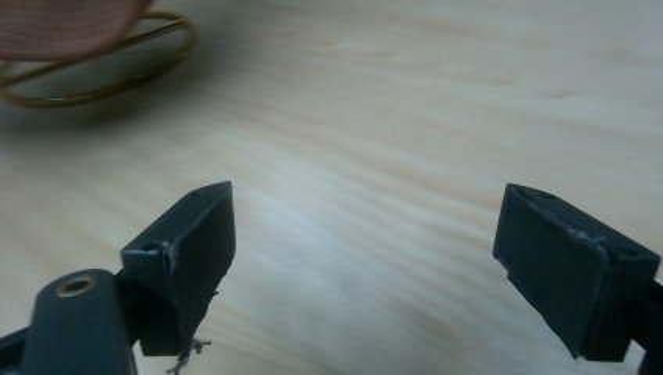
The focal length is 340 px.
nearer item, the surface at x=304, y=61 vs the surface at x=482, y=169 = surface at x=482, y=169
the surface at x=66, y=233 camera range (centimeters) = 15.5
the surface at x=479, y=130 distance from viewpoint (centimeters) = 19.2
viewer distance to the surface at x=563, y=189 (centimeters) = 15.8
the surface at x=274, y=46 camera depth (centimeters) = 28.0
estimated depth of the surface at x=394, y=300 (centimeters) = 12.6
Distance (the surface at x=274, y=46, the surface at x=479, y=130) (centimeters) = 17.9
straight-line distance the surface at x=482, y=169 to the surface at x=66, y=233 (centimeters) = 20.0
